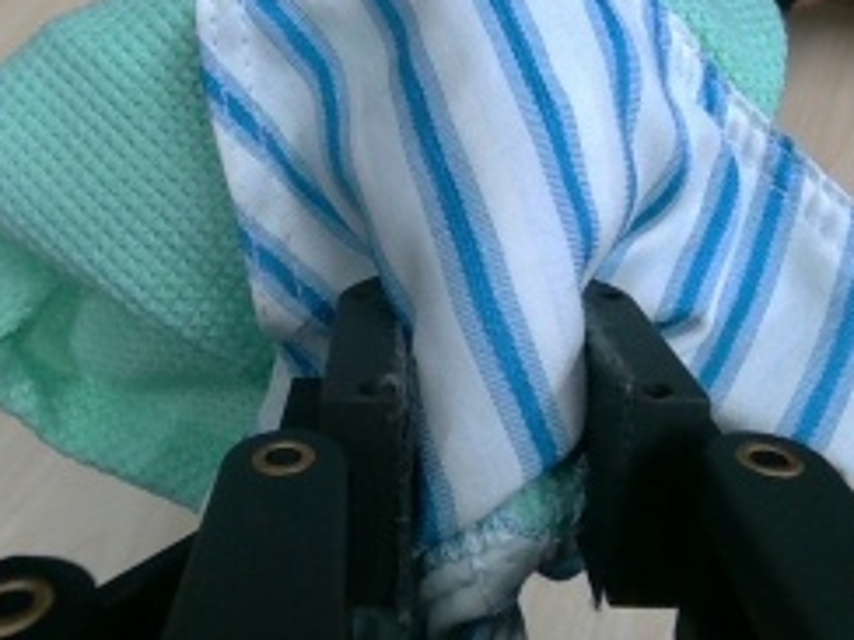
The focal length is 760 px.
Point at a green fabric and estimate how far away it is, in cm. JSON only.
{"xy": [61, 180], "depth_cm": 10.1}
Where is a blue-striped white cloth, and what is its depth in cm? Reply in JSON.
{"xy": [491, 141], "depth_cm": 8.5}
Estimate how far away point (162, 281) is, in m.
0.105
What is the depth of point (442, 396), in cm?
8.5
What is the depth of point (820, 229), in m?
0.099
